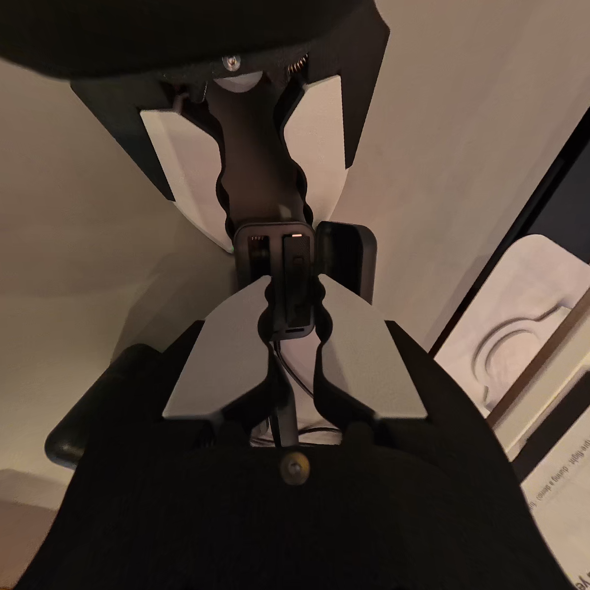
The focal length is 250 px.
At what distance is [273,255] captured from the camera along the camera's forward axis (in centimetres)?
14.1

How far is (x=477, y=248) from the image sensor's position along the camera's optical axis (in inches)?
8.82

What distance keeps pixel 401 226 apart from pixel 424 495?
0.195 m

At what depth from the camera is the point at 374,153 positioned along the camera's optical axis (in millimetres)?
181

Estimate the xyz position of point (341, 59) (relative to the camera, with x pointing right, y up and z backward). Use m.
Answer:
(0.017, 0.083, -0.088)

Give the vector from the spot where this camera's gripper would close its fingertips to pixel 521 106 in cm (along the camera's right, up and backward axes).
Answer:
(17.1, 13.4, -4.4)

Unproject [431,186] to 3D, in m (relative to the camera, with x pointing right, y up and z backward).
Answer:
(0.109, 0.086, -0.197)

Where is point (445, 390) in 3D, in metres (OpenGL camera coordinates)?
(0.042, -0.027, -0.069)

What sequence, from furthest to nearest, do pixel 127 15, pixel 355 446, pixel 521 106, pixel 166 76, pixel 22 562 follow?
pixel 22 562, pixel 521 106, pixel 166 76, pixel 355 446, pixel 127 15

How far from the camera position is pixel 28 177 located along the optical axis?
0.150 m

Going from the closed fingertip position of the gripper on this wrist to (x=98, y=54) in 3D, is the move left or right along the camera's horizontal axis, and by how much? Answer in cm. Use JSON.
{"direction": "left", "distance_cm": 2.5}

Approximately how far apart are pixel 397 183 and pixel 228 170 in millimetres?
127

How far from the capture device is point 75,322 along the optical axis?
7.26 inches

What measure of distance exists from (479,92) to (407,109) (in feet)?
0.185

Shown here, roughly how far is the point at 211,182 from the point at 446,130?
7.05 inches

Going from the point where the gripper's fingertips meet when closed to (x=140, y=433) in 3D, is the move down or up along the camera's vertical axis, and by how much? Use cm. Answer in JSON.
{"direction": "down", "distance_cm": 4.2}

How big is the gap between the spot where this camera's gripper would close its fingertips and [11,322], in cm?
20.7

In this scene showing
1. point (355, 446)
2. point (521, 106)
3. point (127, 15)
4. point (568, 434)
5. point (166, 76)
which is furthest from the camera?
point (521, 106)

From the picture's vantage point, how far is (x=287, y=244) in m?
0.138

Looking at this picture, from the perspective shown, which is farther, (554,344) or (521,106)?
(521,106)

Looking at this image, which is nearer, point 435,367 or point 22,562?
point 435,367

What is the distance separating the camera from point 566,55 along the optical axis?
18.1 centimetres

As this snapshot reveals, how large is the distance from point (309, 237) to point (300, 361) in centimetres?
13.4

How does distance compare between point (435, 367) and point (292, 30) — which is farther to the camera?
point (435, 367)

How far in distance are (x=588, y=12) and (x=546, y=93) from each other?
5.0 centimetres

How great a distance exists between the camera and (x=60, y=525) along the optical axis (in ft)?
0.149

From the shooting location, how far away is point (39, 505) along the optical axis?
0.235 m
